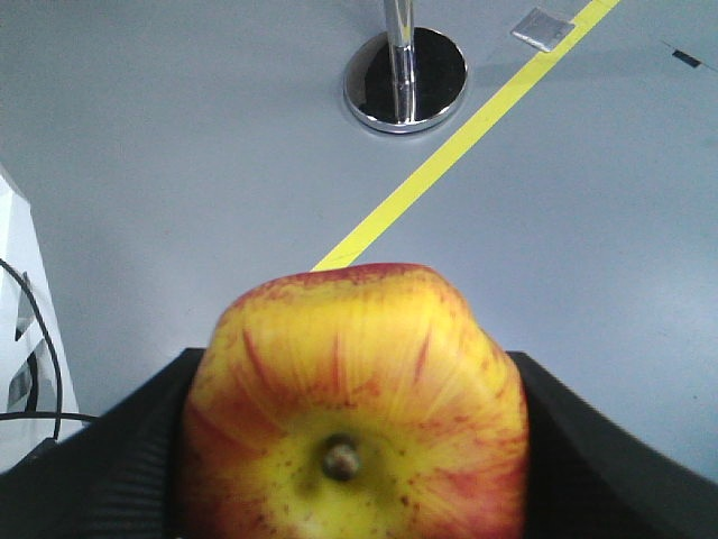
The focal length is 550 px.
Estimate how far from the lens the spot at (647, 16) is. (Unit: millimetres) 1419mm.
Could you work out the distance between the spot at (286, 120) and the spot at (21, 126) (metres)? 0.747m.
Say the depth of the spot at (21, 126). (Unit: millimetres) 1529mm.
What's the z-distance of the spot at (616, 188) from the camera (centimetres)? 122.8cm.
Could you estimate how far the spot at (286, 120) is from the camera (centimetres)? 143.6cm.
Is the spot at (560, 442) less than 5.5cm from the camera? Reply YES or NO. NO.
